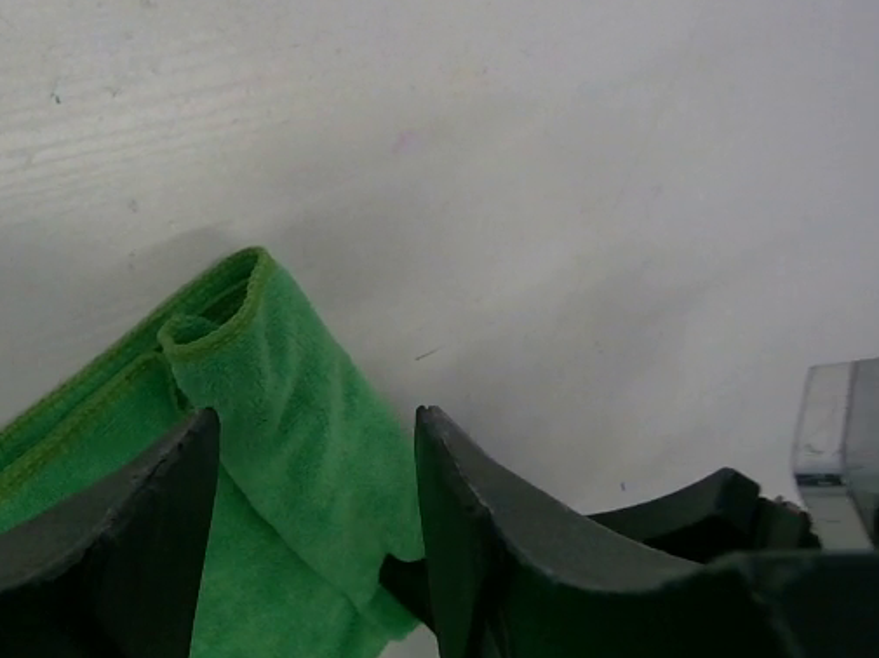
Work out how far the gripper fingertips are from the green towel near x=296, y=620.
(1) 13 centimeters
(2) 21 centimeters
(3) 37 centimeters
Answer: 1
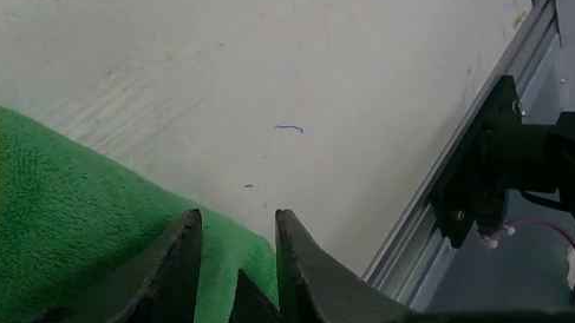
Work out how far the gripper fingertips are from the green towel near x=6, y=217.
(1) 7 centimeters
(2) 13 centimeters
Answer: 1
